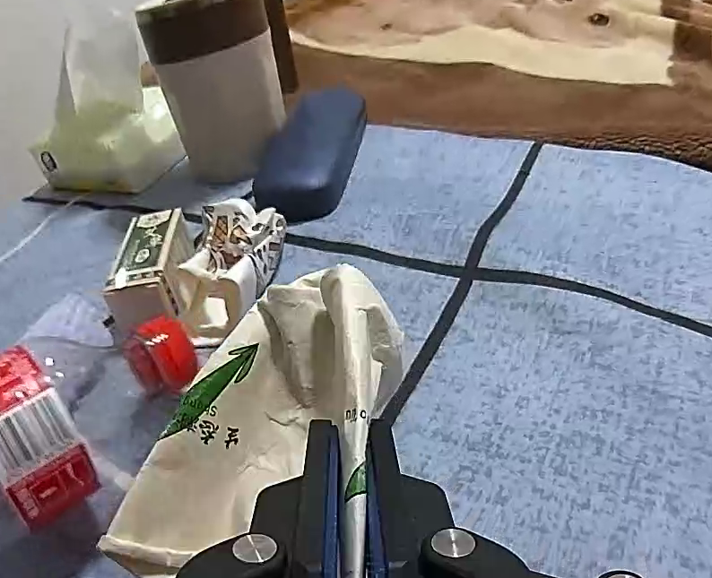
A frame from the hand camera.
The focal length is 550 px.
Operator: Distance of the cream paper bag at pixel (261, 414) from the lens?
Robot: Depth: 5.1in.
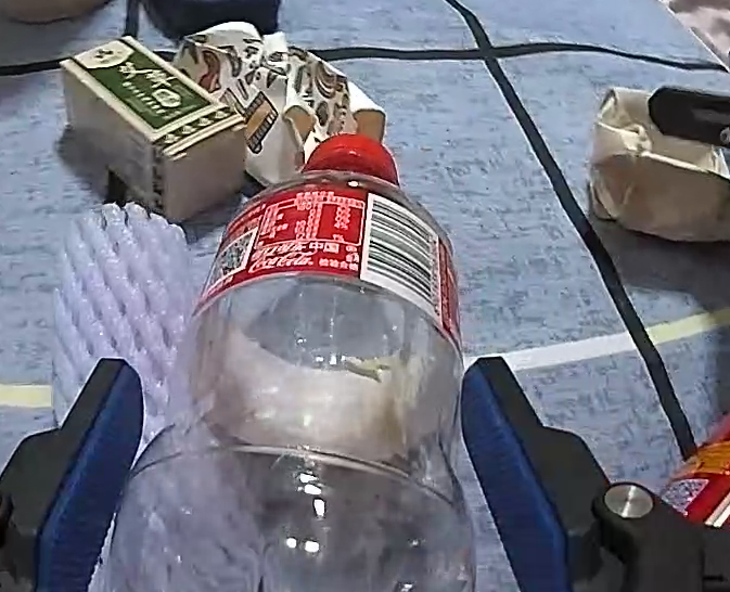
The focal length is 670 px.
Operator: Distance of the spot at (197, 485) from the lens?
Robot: Depth: 3.9in.
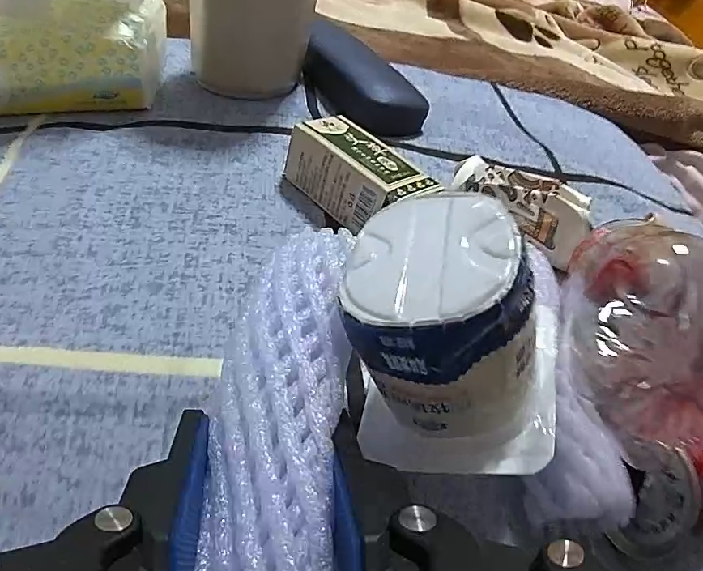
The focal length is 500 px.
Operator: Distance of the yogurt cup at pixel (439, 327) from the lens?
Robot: Depth: 3.6in.
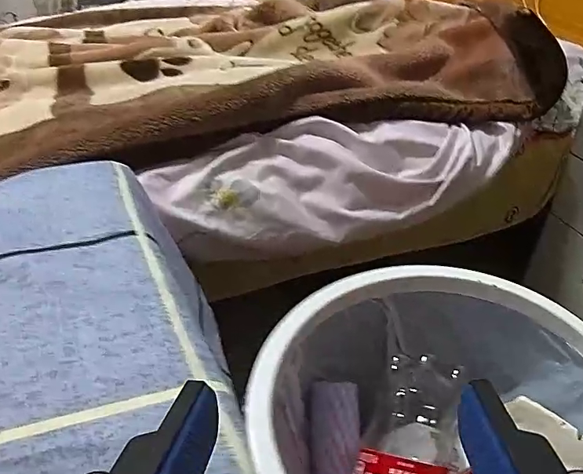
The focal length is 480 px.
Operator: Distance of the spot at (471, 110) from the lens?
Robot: Depth: 28.7in.
